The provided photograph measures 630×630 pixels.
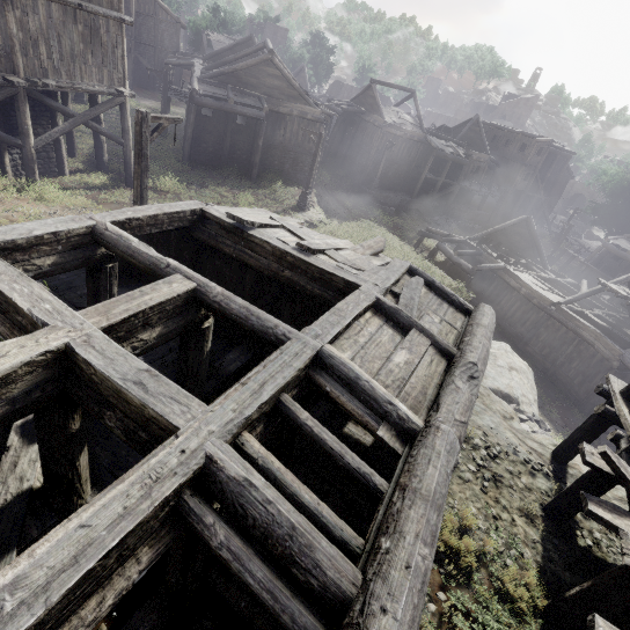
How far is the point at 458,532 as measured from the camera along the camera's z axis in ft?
25.1

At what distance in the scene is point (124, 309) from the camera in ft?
15.7

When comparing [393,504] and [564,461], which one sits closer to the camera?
[393,504]

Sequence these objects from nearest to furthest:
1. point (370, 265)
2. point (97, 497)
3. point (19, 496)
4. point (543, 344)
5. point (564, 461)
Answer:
1. point (97, 497)
2. point (19, 496)
3. point (370, 265)
4. point (564, 461)
5. point (543, 344)

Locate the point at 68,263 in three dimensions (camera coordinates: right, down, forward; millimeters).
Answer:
(-4252, -902, 6324)

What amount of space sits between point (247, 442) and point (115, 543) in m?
1.48

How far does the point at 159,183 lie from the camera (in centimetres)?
2098

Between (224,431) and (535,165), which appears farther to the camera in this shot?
(535,165)

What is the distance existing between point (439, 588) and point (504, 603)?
1215mm

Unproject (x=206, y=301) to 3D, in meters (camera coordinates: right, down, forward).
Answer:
(-1.67, -0.22, 5.66)

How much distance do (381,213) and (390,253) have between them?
593 inches

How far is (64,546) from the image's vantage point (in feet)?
8.52

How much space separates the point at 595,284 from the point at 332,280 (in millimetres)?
41407

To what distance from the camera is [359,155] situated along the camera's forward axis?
1476 inches

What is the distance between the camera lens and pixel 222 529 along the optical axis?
3.26m

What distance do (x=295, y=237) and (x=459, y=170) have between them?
125ft

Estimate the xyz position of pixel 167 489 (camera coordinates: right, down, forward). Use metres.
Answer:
(-1.23, 1.45, 3.13)

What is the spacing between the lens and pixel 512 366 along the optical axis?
19.7 m

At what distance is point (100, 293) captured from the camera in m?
7.31

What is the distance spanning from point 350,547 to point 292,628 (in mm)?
853

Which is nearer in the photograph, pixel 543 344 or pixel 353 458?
pixel 353 458

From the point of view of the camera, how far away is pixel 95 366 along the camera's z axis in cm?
394

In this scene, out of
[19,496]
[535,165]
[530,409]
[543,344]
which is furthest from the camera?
[535,165]
